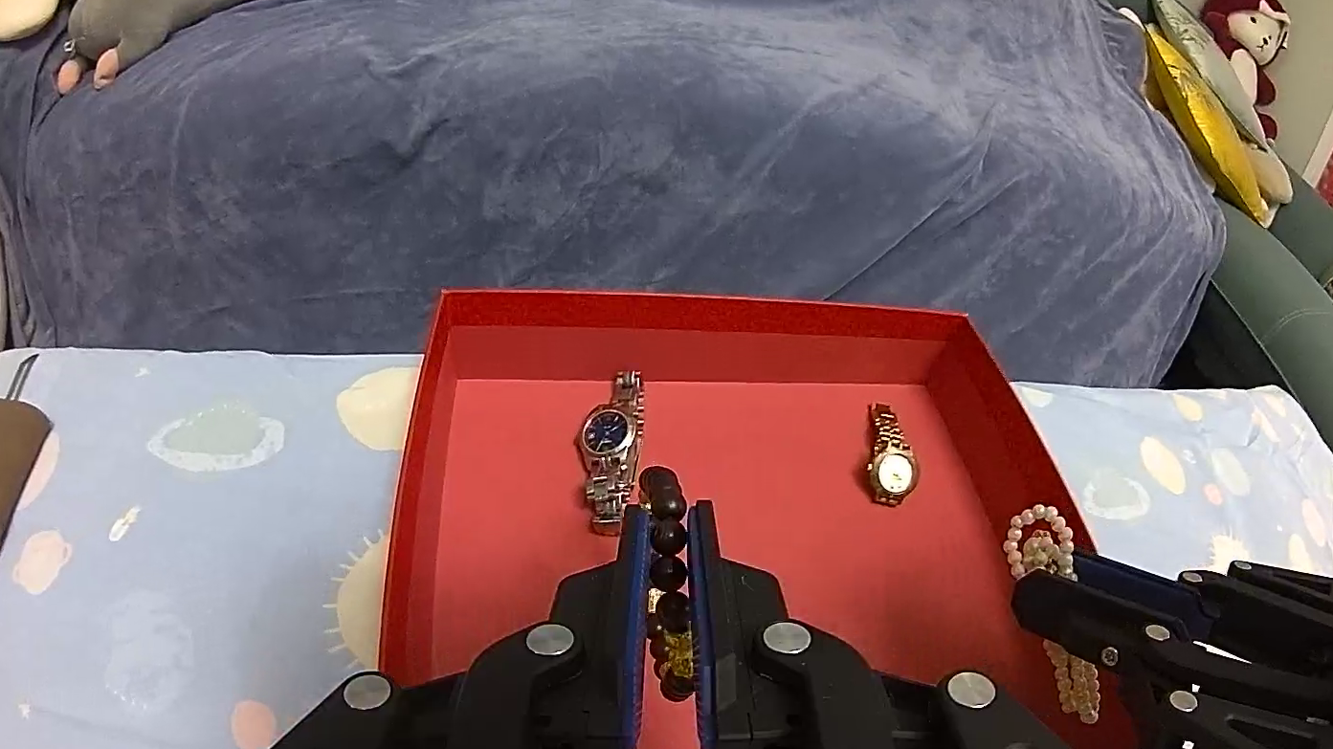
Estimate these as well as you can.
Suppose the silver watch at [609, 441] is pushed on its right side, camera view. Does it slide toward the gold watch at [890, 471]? No.
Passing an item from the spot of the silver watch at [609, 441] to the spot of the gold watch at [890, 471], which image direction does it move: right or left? Right.
